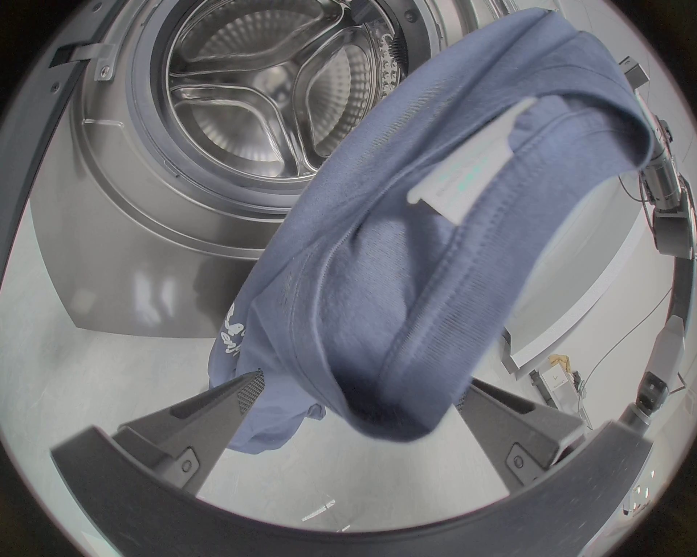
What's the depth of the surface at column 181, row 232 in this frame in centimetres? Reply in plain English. 16.5 centimetres or so.
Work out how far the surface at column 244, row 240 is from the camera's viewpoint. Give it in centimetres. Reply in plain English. Looks like 21.4 centimetres.
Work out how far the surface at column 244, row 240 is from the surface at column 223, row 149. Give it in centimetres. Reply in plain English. It's about 27.6 centimetres.
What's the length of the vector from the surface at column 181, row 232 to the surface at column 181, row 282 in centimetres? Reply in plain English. ~7.7 centimetres
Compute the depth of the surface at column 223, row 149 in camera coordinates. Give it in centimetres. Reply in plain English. Estimated at 30.4 centimetres.
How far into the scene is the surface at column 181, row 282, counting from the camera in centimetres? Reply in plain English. Maybe 20.2 centimetres.
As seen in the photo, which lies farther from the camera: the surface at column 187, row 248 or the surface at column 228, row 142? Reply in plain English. The surface at column 228, row 142 is the farther one.
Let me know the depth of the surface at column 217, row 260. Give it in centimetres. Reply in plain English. Around 20.9 centimetres.
